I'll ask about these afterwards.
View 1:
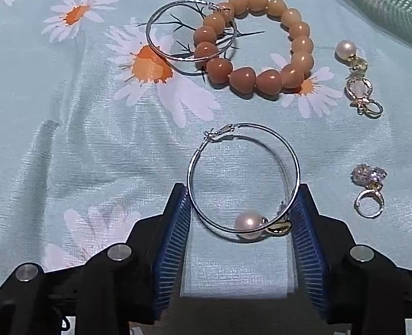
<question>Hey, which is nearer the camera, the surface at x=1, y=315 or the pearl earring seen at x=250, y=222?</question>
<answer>The surface at x=1, y=315</answer>
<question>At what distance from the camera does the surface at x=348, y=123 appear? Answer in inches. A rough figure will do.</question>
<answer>6 inches</answer>
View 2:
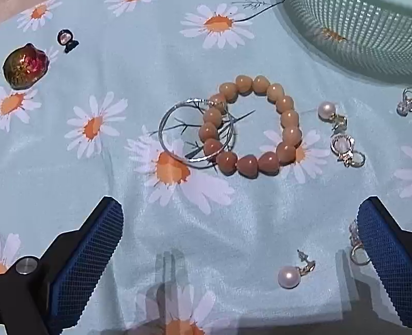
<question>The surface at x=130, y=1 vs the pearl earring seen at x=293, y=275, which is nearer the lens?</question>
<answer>The pearl earring seen at x=293, y=275</answer>
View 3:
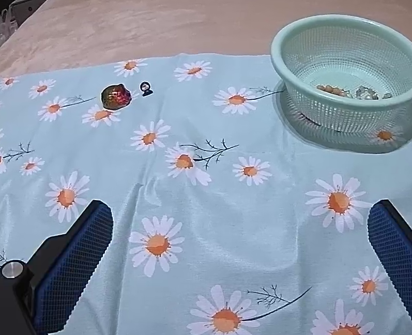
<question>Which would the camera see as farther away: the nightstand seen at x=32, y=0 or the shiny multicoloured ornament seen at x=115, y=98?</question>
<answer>The nightstand</answer>
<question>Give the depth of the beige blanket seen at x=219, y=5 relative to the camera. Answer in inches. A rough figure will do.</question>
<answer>28 inches</answer>
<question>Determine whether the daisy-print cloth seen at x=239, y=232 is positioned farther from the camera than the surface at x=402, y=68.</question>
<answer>No</answer>
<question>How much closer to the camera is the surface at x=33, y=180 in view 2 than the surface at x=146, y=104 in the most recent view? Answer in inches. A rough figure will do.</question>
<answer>10 inches</answer>
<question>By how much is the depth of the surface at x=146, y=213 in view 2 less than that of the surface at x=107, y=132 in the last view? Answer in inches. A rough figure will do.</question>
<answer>10 inches</answer>
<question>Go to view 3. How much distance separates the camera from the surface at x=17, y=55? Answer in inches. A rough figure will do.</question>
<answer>28 inches</answer>
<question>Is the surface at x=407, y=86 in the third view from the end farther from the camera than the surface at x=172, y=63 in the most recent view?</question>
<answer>No</answer>
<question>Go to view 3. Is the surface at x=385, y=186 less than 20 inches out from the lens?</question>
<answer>Yes</answer>
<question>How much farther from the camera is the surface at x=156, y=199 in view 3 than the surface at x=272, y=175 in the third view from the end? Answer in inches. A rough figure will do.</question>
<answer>8 inches</answer>
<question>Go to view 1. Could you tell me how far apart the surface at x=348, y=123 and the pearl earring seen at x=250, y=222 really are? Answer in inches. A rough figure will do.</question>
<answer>3 inches</answer>
